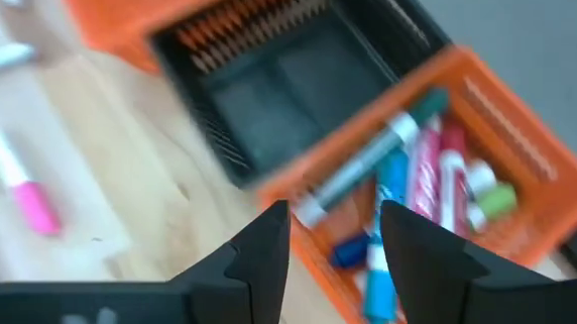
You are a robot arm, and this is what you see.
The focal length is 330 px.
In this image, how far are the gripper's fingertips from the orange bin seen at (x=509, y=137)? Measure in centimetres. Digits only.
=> 15.1
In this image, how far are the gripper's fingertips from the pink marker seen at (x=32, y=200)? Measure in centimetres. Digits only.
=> 21.1
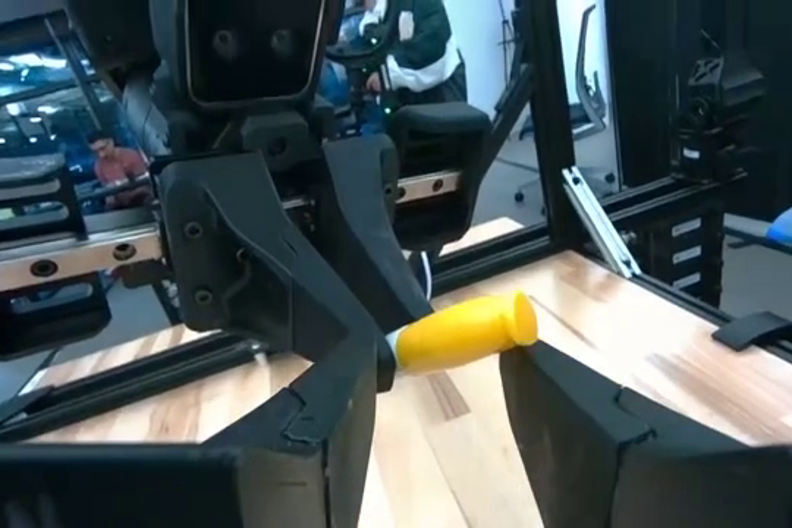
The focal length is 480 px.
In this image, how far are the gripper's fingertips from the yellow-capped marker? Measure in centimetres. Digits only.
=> 2.5
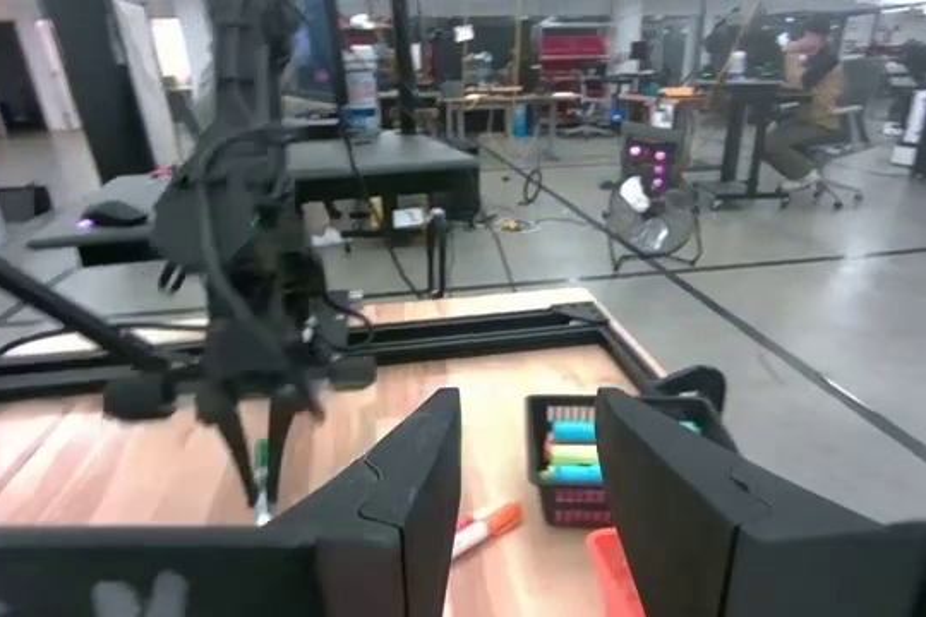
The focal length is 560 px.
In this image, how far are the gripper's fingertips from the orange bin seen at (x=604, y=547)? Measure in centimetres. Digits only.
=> 26.4
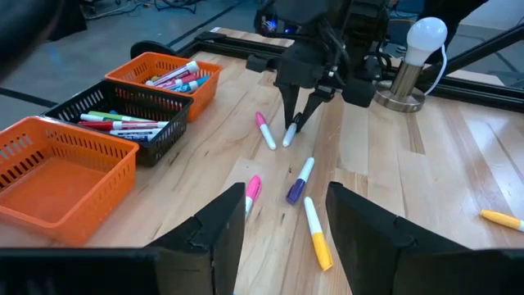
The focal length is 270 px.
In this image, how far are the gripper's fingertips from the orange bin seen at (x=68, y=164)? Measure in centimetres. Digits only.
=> 33.8
